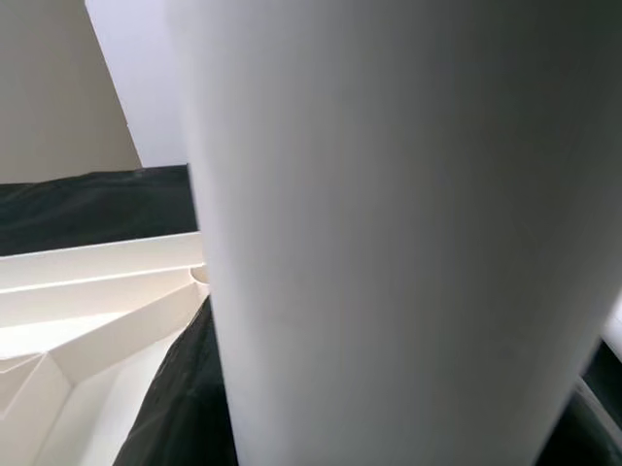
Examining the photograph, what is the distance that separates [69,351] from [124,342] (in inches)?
1.46

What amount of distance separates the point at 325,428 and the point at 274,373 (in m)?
0.013

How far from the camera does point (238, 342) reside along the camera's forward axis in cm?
6.4

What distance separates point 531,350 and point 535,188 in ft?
0.085

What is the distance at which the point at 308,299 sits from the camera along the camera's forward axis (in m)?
0.055

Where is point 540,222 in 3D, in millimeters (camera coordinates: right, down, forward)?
(29, -1, 49)

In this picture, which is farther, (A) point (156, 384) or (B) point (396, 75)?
(A) point (156, 384)

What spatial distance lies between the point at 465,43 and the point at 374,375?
1.78 inches

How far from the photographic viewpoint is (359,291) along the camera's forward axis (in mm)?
53

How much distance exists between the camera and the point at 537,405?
6.4 cm

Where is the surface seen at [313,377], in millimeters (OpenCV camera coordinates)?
(0, 23, 60)

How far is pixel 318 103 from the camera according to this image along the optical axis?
0.045 metres

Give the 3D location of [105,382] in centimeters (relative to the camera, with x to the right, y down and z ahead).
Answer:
(-15.7, 11.7, 29.6)

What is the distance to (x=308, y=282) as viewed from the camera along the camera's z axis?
2.13 inches

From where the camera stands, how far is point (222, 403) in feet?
0.222

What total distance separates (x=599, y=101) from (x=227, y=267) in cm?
5.3

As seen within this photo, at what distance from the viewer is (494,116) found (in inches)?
1.73

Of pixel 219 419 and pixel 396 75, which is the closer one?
pixel 396 75

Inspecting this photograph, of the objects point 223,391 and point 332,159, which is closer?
point 332,159

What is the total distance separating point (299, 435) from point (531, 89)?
61mm

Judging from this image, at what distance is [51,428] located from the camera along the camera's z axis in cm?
26.5
